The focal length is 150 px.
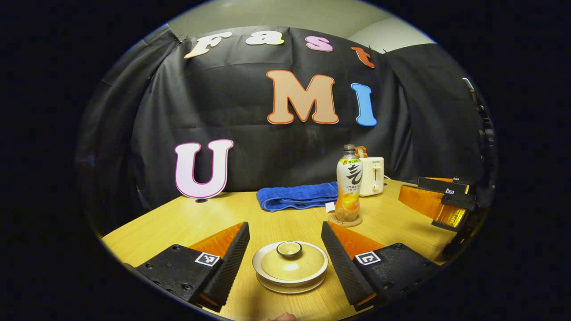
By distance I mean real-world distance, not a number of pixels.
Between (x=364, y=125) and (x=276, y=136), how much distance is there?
1.477 feet

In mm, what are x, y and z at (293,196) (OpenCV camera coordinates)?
(30, 133, 475)

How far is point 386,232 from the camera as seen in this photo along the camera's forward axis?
0.685 ft

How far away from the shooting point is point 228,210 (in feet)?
1.351

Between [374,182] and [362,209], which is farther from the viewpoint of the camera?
[374,182]

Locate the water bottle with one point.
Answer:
[349, 187]

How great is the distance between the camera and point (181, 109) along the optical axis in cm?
53.3

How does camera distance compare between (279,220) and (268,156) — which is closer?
(279,220)

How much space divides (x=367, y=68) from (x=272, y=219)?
1.064m

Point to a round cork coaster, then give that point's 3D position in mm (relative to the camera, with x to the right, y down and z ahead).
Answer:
(345, 220), at (143, 156, 293)

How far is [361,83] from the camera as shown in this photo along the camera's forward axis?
61.1 cm

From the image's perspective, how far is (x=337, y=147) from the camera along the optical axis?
647mm

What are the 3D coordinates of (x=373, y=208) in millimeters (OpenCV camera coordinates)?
(266, 156, 349)

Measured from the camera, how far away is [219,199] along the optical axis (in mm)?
519

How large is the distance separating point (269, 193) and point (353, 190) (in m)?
0.299

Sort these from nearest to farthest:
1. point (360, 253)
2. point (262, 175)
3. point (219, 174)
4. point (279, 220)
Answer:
point (360, 253) → point (279, 220) → point (219, 174) → point (262, 175)

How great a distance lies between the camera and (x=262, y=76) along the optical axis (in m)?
0.571

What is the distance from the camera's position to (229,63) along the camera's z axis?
0.542 metres

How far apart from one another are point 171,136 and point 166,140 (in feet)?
0.116

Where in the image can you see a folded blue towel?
[298, 196]

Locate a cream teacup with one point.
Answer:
[290, 266]
